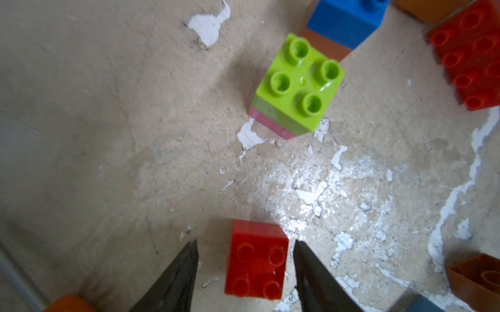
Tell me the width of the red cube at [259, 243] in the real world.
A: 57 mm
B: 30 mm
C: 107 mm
B: 30 mm

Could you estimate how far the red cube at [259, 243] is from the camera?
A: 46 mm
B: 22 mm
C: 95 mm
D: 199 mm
C: 95 mm

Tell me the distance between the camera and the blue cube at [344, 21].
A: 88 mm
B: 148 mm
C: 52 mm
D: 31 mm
A: 88 mm

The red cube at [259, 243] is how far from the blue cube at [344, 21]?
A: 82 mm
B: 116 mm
B: 116 mm

